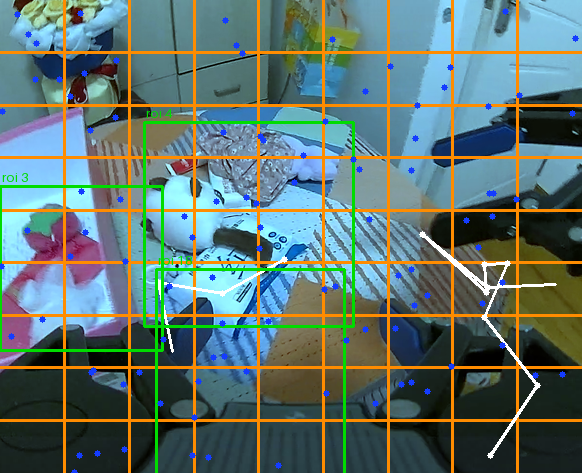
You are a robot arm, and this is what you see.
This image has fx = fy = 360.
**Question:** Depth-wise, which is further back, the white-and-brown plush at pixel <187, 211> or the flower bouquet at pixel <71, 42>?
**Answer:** the flower bouquet

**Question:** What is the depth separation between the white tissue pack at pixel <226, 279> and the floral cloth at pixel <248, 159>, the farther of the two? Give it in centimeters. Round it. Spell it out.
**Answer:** five centimetres

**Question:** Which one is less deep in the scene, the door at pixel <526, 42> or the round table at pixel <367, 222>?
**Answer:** the round table

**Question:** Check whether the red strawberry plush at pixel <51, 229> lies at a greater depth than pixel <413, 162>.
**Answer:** nope

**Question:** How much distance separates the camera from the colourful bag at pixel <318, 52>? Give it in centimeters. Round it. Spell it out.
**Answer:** seventy-seven centimetres

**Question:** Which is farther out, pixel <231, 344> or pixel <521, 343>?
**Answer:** pixel <231, 344>

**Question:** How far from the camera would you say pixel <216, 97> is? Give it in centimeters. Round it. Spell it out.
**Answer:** one hundred seventeen centimetres

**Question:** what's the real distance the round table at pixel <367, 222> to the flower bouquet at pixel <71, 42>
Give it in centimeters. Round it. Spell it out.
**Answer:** sixty-four centimetres

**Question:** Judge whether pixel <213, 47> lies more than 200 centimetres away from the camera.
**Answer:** nope

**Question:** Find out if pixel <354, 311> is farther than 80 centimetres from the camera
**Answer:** nope

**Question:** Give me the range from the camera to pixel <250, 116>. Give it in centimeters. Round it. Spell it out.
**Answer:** fifty-seven centimetres

